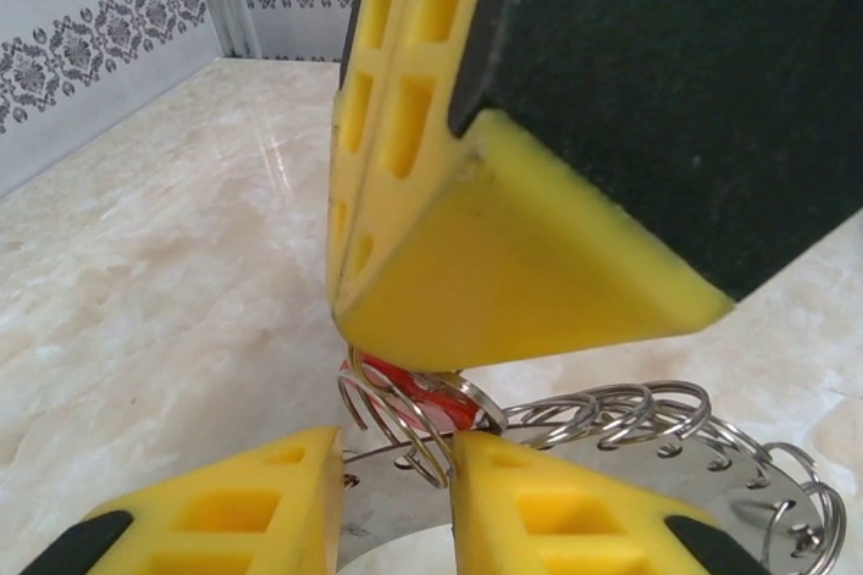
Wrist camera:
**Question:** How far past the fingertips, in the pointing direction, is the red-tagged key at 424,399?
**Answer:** 1.0 centimeters

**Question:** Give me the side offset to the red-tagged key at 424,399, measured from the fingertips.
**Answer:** right 0.5 centimeters

